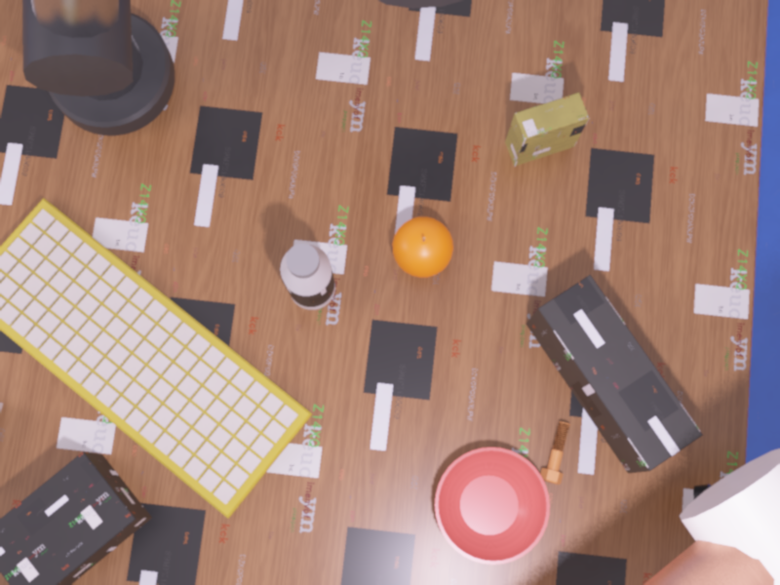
> Report the depth value at the keyboard at (142, 360).
106.5 centimetres
> how far apart the keyboard at (142, 360) and the bowl at (492, 505)
37.7 centimetres
> depth of the bowl at (492, 505)
104.9 centimetres
> In this picture, how far from the camera is the bolt at (556, 455)?
104.7 centimetres
> If I'm looking through this camera, how far away is pixel (605, 76)?
113.8 centimetres
> From this vantage point, how far off is pixel (256, 477)?
104.4 centimetres
> How far do you reckon the box at (546, 129) is from the bolt at (556, 455)?
32.0 centimetres
